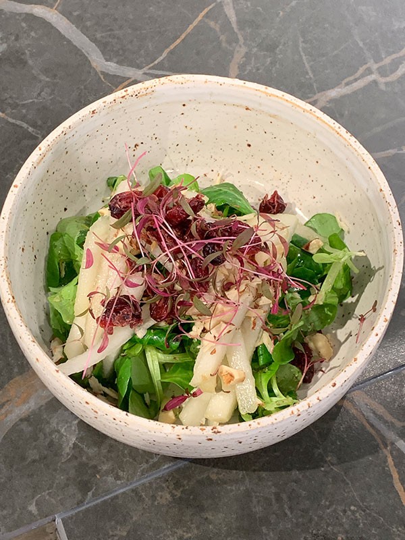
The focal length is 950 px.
The salad in bowl located at (195, 299) less wide than 8in? True or false?
=> true
The dried cranberry located at (121, 312) less wide than 1in? True or false?
=> true
Find the depth of the salad in bowl located at (195, 299). Use a full sentence.
=> The salad in bowl located at (195, 299) lies at roughly 15.3in from the camera.
The dried cranberry located at (121, 312) length? Use a full sentence.
=> The overall length of the dried cranberry located at (121, 312) works out to 0.7in.
